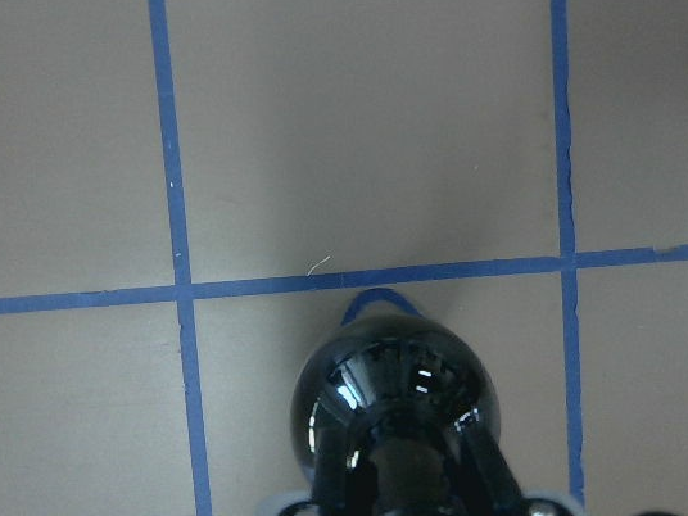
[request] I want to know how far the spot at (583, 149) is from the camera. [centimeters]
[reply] 36.5 centimetres
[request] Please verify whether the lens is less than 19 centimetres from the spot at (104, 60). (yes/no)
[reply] No
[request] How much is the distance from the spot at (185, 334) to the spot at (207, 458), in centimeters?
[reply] 8.2 centimetres
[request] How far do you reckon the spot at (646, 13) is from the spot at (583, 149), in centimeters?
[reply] 9.1 centimetres
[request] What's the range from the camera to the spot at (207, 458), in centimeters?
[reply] 38.6 centimetres
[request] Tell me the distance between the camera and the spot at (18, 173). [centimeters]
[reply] 36.8 centimetres
